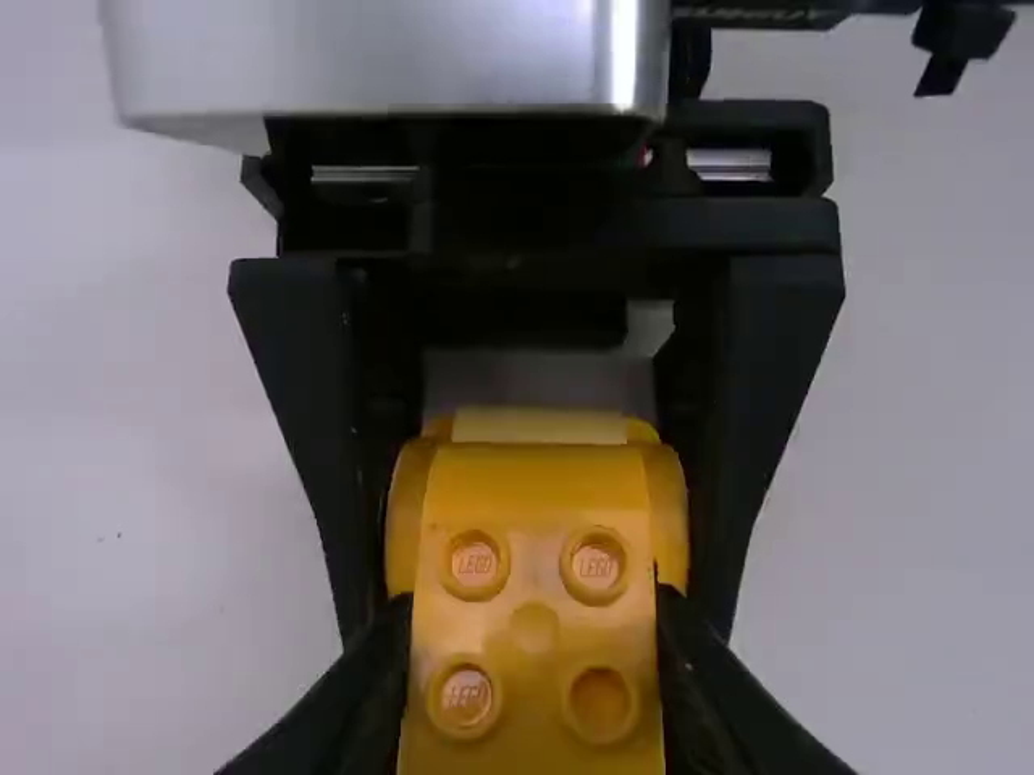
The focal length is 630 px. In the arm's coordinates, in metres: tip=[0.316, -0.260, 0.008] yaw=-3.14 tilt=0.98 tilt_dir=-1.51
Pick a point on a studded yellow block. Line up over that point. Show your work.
Studded yellow block: pixel (533, 630)
Spot straight below the gripper: (534, 622)
Gap right in the image: about 0.001 m
Gap up in the image: about -0.003 m
Image right, in the arm's axes = (cos(yaw), sin(yaw)) = (cos(-3.14), sin(-3.14)) = (-1.000, -0.002)
Image up, in the arm's axes = (-sin(yaw), cos(yaw)) = (0.002, -1.000)
Move = gap right * image right + gap up * image up = 0.001 * (-1.000, -0.002) + (-0.003) * (0.002, -1.000) = (-0.001, 0.003) m
New position = tip + move = (0.316, -0.260) + (-0.001, 0.003) = (0.315, -0.257) m
Length of the move = sqrt((-0.001)^2 + 0.003^2) = 0.003 m
Lined up before moving (within 0.02 m)? 0.003 < 0.02, so yes
